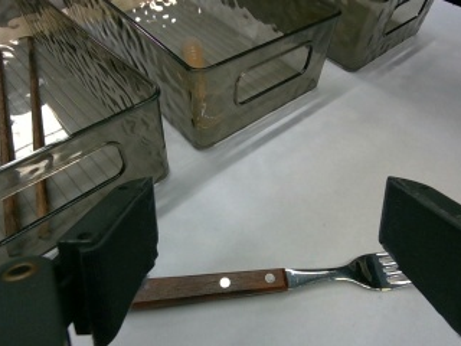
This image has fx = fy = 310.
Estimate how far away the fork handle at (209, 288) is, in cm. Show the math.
True span: about 1.4 cm
Edges: (208, 274), (210, 300)
Apparent span = sqrt((210 - 208)^2 + (300 - 274)^2) = 26 px
Depth = focal length * true span / apparent span = 310 * 1.4 / 26 = 16.7 cm
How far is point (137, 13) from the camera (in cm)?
38.7
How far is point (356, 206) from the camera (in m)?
0.232
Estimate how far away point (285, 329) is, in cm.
17.7
